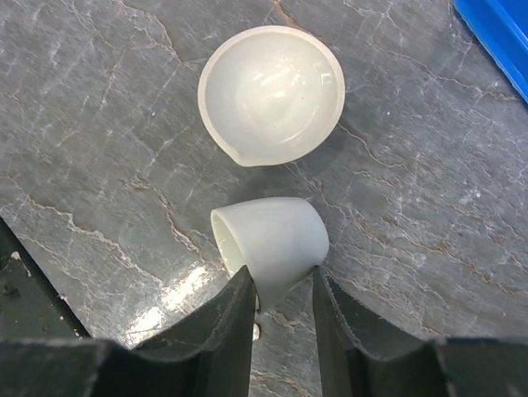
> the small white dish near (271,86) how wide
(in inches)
I'd estimate 2.5 inches.
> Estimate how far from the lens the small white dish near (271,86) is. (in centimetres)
Approximately 17.0 centimetres.
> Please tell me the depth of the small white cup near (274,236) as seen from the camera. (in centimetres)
That's 13.7 centimetres.
